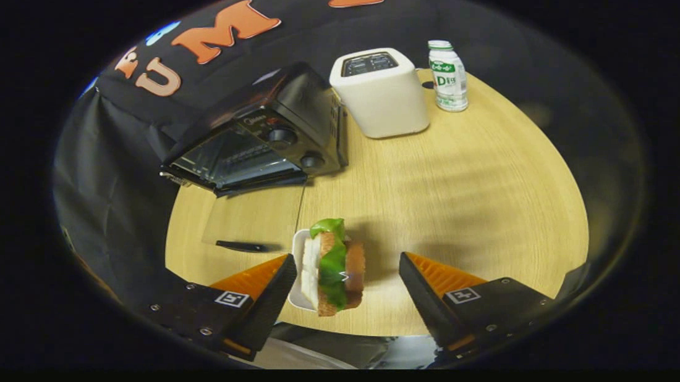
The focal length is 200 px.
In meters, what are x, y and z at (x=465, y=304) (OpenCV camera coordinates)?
(0.052, 0.055, 0.059)

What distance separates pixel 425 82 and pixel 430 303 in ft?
1.732

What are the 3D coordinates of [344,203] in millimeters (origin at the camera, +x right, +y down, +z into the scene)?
(6, 24, 326)

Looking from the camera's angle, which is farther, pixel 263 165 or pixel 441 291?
pixel 263 165

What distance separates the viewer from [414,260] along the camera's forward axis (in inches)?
5.06

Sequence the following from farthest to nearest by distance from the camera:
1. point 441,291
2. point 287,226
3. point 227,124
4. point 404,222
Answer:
point 287,226 > point 404,222 > point 227,124 > point 441,291

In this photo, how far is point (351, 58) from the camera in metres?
0.287

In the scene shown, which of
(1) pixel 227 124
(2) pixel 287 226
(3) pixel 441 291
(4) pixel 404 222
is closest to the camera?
(3) pixel 441 291

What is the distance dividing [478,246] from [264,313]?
0.892 feet

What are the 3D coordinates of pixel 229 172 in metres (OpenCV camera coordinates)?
(-0.282, -0.053, 0.458)

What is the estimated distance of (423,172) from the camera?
29.9 cm

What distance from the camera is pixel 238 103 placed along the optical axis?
24.4 centimetres

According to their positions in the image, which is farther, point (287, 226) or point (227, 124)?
point (287, 226)

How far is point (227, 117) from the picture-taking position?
0.728 ft

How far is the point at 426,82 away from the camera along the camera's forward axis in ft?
1.321

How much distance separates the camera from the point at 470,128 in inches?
11.73

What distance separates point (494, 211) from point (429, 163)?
137 mm

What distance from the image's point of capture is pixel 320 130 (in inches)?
11.18

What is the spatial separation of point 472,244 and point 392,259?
0.387 ft

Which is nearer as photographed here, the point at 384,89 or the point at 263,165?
the point at 384,89

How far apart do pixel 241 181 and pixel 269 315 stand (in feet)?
1.288

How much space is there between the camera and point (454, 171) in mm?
281

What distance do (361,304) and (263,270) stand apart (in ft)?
0.646
